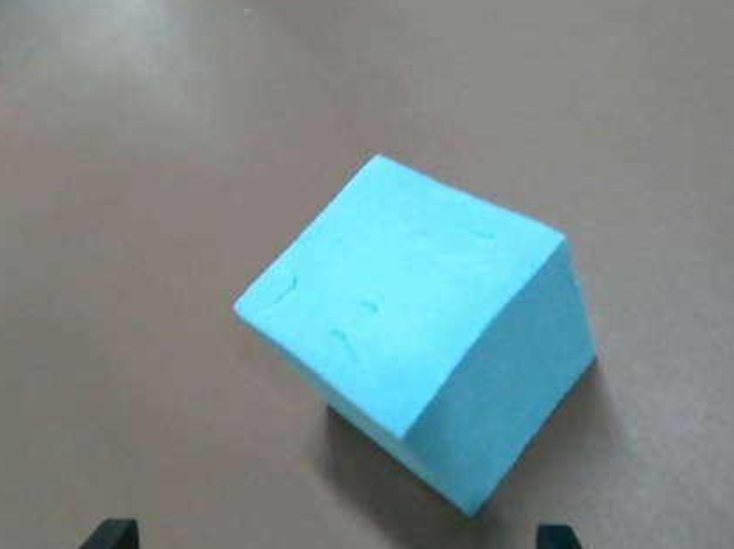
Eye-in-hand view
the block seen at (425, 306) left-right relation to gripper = right
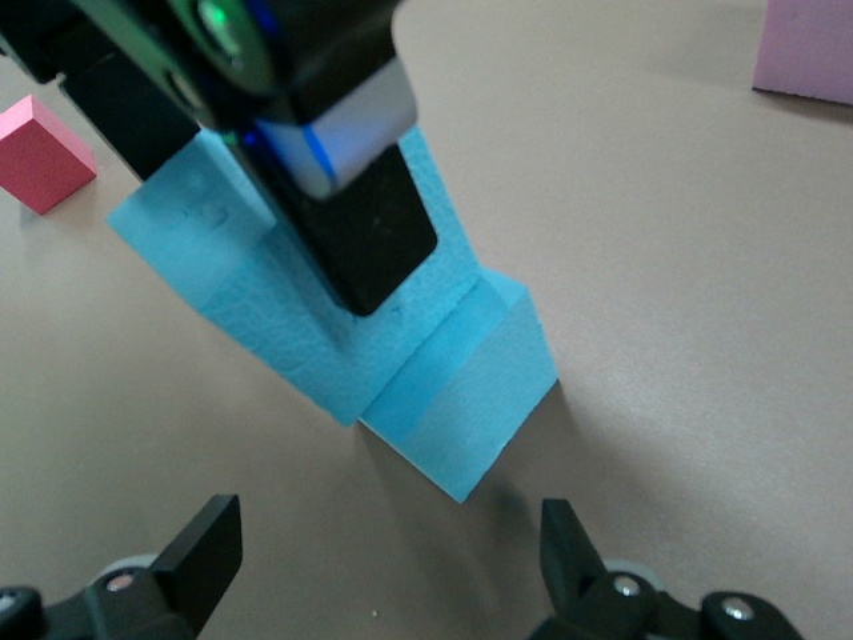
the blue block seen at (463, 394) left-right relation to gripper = right
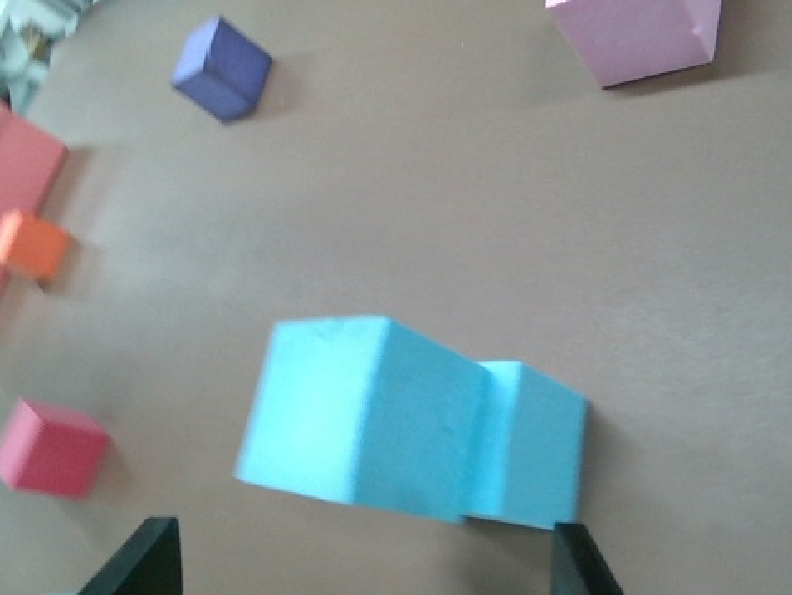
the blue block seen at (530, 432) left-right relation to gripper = right
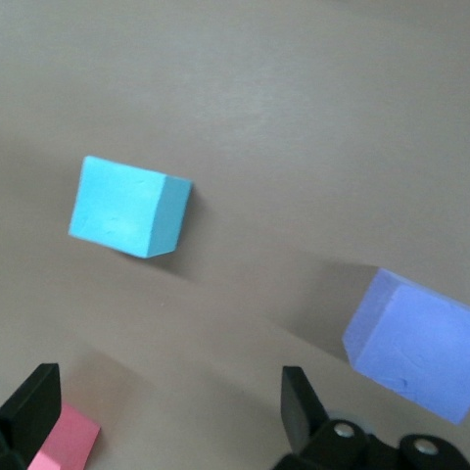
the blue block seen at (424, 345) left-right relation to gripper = right
